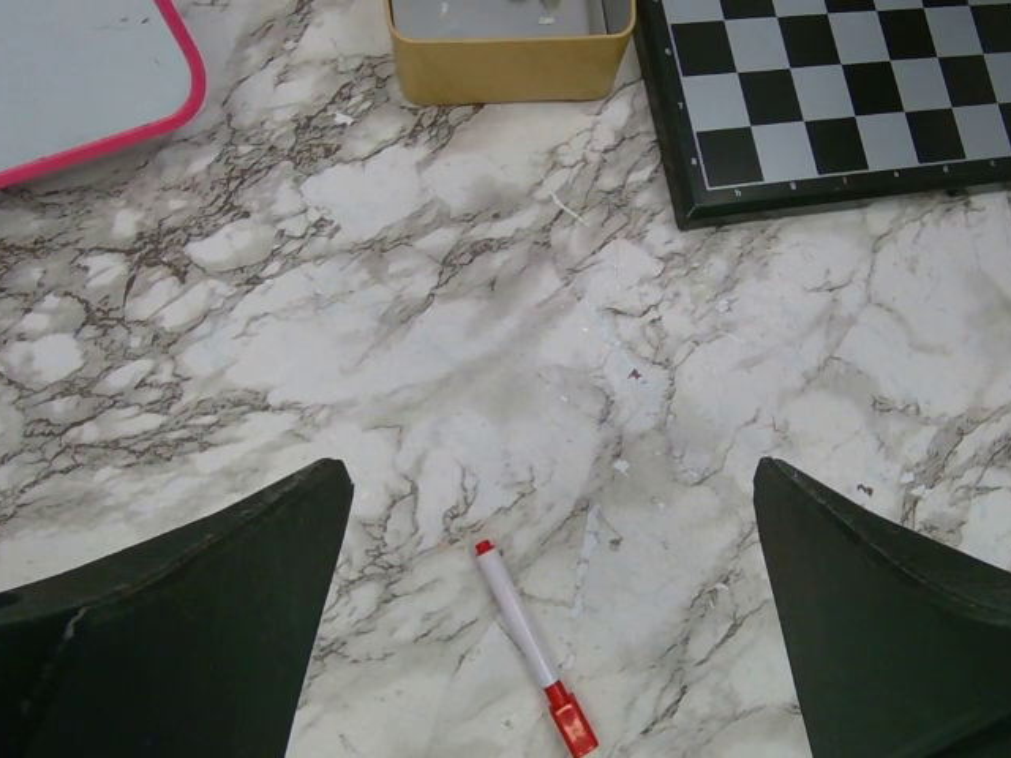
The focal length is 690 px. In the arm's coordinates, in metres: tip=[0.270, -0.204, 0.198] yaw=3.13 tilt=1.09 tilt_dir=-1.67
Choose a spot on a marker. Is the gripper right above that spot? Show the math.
Marker: pixel (574, 727)
Where the gripper would land: (501, 508)
Gap right in the image ≈ 0.033 m
Gap up in the image ≈ -0.098 m
Image right, in the arm's axes = (cos(yaw), sin(yaw)) = (cos(3.13), sin(3.13)) = (-1.000, 0.012)
Image up, in the arm's axes = (-sin(yaw), cos(yaw)) = (-0.012, -1.000)
Move = gap right · image right + gap up · image up = 0.033 · (-1.000, 0.012) + (-0.098) · (-0.012, -1.000) = (-0.032, 0.098) m
New position = tip + move = (0.270, -0.204) + (-0.032, 0.098) = (0.238, -0.106) m
Distance to move = √((-0.032)² + 0.098²) = 0.103 m
Lined up (within 0.02 m)? 0.103 ≥ 0.02, so no
